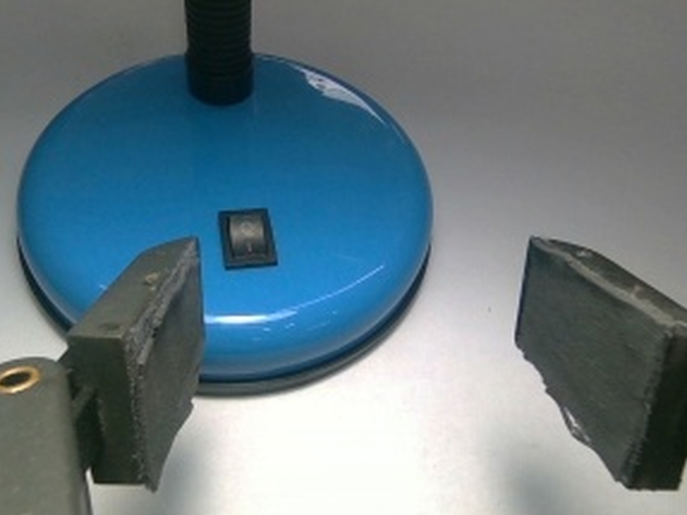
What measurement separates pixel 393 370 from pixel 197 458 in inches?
2.47

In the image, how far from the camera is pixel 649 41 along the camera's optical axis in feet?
1.05

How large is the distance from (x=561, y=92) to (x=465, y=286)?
145mm

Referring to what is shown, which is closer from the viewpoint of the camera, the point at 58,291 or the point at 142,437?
the point at 142,437

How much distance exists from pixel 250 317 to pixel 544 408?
93 millimetres

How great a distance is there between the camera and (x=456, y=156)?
228 mm

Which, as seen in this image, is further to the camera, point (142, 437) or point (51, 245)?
point (51, 245)

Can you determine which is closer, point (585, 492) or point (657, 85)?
point (585, 492)

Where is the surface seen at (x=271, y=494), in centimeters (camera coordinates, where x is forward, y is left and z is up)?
(13.2, 1.9, -6.1)

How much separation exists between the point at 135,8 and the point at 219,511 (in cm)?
24.7

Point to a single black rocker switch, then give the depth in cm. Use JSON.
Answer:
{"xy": [245, 238], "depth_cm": 15.0}

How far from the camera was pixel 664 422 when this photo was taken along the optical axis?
0.07 metres

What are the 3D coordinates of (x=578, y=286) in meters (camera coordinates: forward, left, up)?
(0.088, -0.038, -0.005)

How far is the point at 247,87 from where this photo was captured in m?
0.19

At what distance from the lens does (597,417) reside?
0.08 metres

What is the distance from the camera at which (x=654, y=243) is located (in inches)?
8.39

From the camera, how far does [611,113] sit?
0.27 meters

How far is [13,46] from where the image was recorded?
22.9 cm
